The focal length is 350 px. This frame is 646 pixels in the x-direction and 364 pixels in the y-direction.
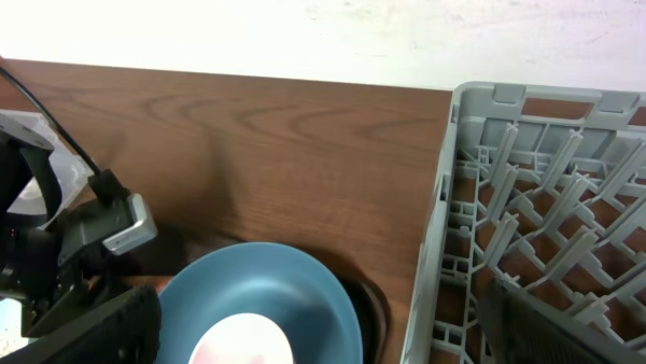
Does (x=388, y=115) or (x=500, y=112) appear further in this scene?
(x=388, y=115)

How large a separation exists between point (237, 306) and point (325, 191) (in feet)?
0.55

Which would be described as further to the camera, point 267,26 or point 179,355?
point 267,26

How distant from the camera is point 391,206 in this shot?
0.41 m

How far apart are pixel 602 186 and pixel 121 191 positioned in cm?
47.0

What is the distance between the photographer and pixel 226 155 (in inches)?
19.69

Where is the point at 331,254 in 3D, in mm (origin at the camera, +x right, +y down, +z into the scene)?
(9, 79, 380)

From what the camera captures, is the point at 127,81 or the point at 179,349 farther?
the point at 127,81

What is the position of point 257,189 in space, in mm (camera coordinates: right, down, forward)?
(-85, 9, 452)

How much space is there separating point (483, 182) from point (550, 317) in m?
0.35

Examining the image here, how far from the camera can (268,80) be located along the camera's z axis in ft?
1.97

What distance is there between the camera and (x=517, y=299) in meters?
0.08

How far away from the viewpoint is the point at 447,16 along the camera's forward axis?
0.44 meters

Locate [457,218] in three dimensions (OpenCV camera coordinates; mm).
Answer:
(139, 38, 365)

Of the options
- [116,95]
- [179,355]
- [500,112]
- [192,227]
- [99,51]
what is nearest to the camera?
[179,355]

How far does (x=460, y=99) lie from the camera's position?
363mm

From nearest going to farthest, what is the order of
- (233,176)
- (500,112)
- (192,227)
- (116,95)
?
(500,112) → (192,227) → (233,176) → (116,95)

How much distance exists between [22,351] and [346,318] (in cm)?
26.7

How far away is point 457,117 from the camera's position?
349 mm

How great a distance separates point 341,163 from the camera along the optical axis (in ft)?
1.51

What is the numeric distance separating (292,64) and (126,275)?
38.9cm

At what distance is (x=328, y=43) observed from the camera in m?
0.52

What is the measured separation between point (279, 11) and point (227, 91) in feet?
0.55
